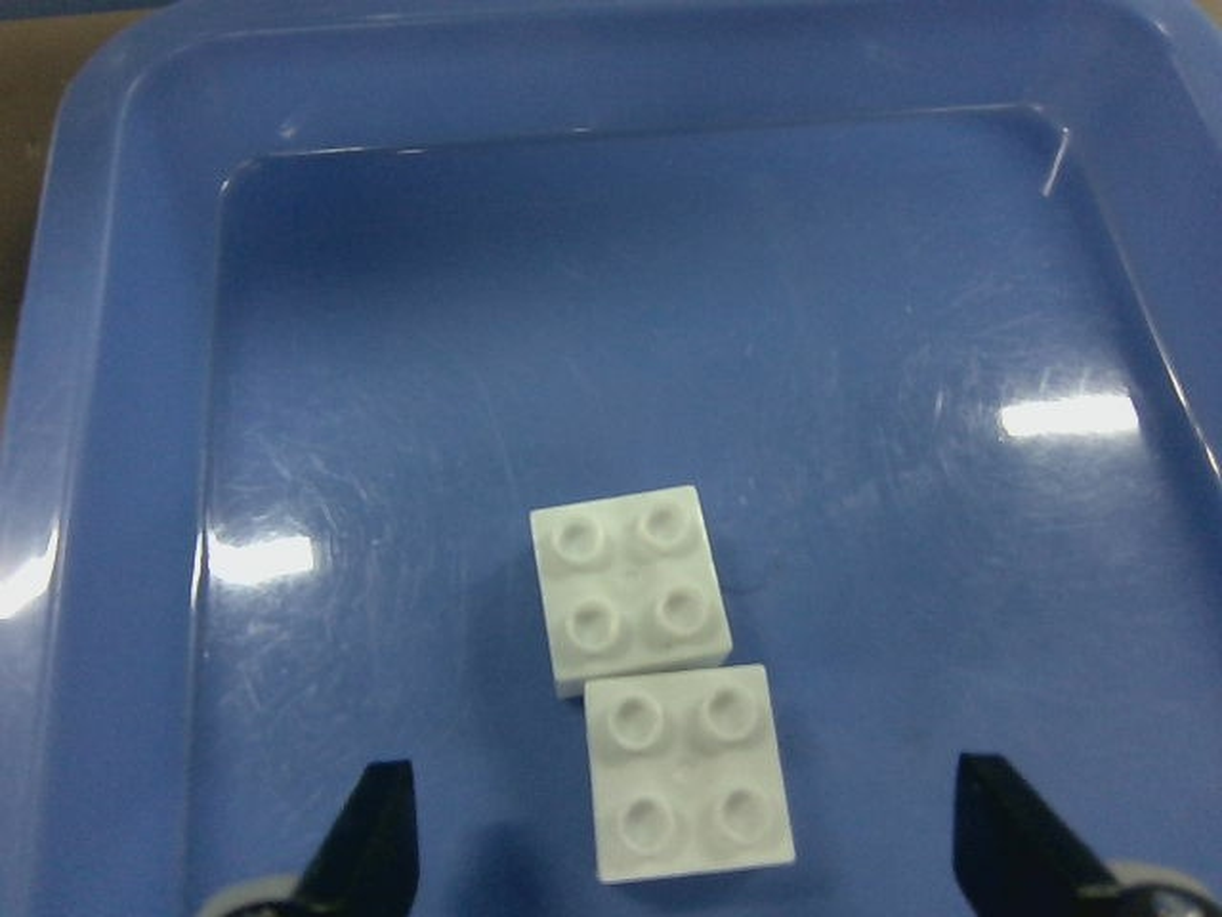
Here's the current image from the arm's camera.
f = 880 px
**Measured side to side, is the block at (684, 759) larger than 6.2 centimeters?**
no

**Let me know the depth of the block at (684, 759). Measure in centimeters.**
14.4 centimeters

